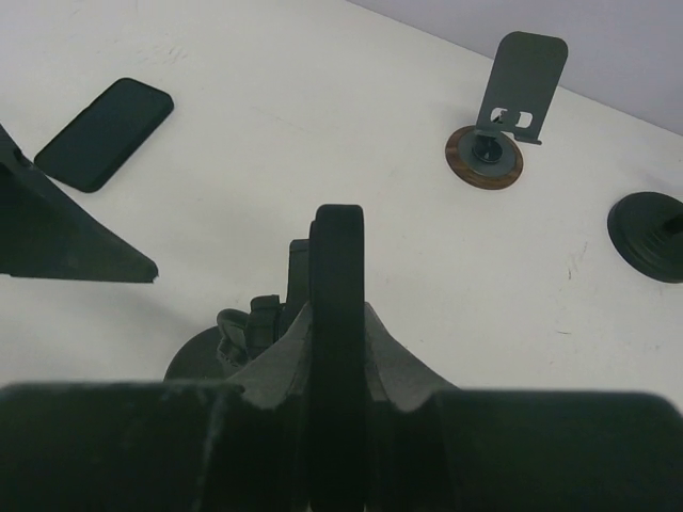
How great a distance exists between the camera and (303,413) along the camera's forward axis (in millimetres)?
76

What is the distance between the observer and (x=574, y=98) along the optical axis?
0.570 m

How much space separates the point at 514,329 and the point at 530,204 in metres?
0.157

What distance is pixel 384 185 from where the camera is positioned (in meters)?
0.464

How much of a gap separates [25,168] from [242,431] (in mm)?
189

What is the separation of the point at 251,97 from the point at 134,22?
0.672 feet

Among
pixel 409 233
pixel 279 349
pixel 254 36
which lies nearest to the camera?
pixel 279 349

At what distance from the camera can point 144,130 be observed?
456 mm

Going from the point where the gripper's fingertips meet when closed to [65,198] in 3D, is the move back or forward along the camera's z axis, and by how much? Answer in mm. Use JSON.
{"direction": "forward", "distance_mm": 40}

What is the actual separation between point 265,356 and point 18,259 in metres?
0.169

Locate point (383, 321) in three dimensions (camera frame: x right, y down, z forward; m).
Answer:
(0.039, 0.056, 0.392)

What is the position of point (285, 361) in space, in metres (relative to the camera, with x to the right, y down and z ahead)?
(-0.012, 0.022, 0.091)

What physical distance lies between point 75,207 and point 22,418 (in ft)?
0.631

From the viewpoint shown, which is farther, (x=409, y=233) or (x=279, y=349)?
(x=409, y=233)

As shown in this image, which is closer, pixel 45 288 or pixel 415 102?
pixel 45 288

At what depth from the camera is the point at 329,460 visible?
95 millimetres

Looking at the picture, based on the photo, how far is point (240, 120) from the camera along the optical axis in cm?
48.7

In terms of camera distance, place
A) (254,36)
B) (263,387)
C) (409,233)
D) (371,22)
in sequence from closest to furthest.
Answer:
1. (263,387)
2. (409,233)
3. (254,36)
4. (371,22)

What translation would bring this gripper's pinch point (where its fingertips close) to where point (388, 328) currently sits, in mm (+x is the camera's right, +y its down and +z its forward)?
(45, 44, 240)

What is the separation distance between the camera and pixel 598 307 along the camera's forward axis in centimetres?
42.2

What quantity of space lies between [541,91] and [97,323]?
0.475m

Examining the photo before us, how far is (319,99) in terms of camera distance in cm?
51.5

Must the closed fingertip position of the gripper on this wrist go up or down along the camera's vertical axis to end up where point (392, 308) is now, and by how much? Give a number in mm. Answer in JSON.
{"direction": "down", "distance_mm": 27}

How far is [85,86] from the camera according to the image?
0.486 metres

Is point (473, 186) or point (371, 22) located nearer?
point (473, 186)

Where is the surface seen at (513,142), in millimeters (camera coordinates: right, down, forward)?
(210, -146, 509)

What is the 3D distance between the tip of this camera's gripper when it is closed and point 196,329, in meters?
0.260
